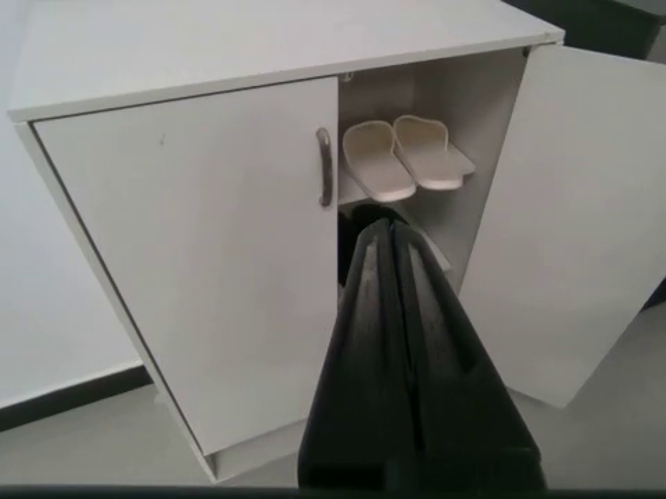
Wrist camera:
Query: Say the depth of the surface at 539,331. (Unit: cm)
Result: 78.7 centimeters
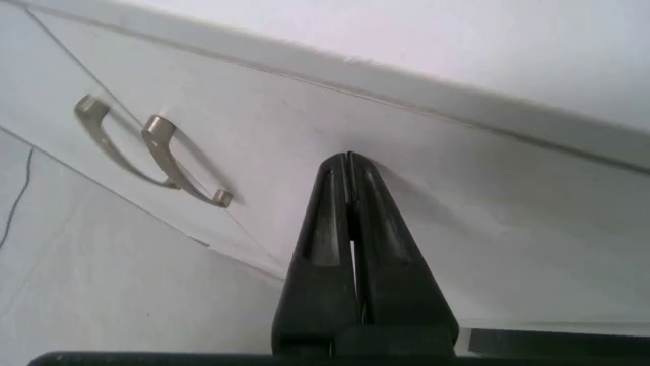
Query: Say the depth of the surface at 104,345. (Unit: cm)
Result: 88.6 centimeters
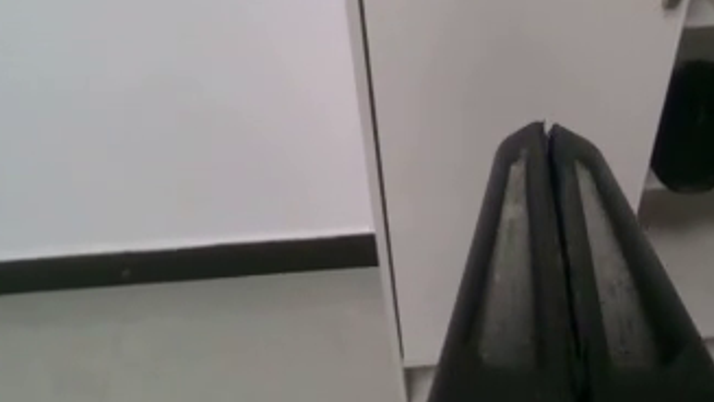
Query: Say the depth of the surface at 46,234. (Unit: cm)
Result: 118.3 centimeters
